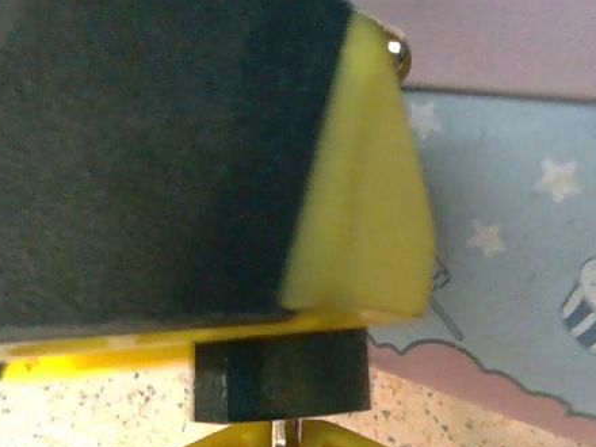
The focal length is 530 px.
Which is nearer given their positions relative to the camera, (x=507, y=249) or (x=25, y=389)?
(x=507, y=249)

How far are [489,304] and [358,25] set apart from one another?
5.72 inches

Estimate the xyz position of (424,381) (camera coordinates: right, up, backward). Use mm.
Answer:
(41, -51, -169)

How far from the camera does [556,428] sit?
0.148 meters

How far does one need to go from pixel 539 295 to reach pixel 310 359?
12.9 centimetres

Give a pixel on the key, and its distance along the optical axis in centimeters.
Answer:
[281, 436], 8.2 centimeters

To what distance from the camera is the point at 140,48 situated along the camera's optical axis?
0.152 ft

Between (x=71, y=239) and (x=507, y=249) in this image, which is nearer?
(x=71, y=239)

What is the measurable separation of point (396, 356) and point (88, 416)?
11.9 centimetres

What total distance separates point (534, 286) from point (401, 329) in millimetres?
47

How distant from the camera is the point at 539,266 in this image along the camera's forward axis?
0.609 ft

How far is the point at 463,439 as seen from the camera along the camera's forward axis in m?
0.153

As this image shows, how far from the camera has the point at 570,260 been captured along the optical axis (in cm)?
18.3

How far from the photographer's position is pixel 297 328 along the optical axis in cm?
6.7

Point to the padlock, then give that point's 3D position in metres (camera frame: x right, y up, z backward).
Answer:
[282,382], at (-0.002, -0.023, -0.074)

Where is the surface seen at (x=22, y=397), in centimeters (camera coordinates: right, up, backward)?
(-11.5, -7.3, -21.3)

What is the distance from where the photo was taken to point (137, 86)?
1.80 inches

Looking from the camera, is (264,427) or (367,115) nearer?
(367,115)

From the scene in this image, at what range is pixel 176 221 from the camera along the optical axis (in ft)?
0.150
